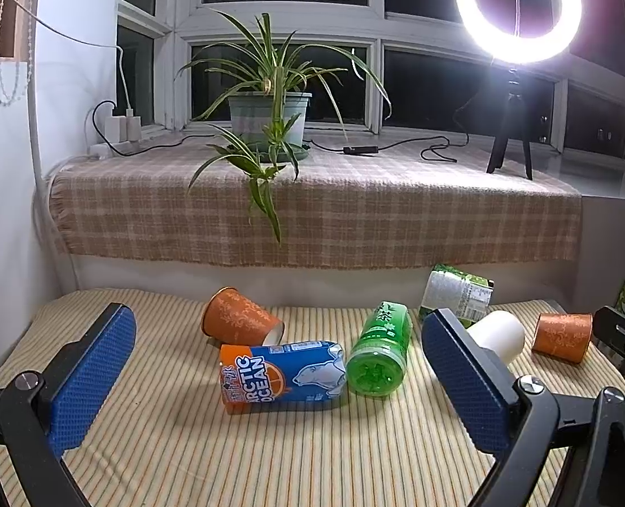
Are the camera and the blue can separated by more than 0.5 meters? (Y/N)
N
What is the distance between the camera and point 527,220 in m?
0.503
